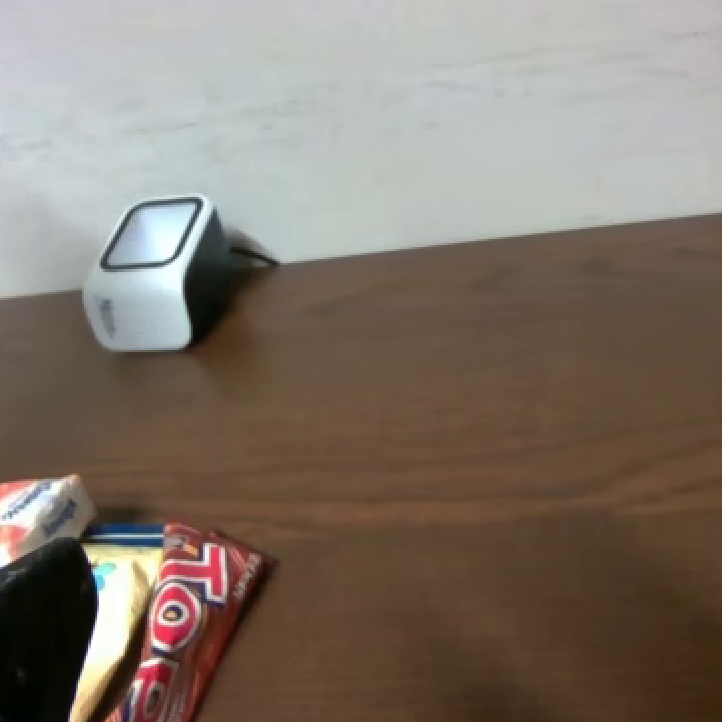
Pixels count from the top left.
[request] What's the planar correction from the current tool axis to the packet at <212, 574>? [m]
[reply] In the gripper frame, pointing the fingers straight at the packet at <212, 574> calls for a shift of 0.089m to the left and 0.132m down.
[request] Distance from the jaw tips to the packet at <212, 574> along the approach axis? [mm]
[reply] Measured along the approach axis, the fingertips are short of the packet at <212, 574> by 146mm.
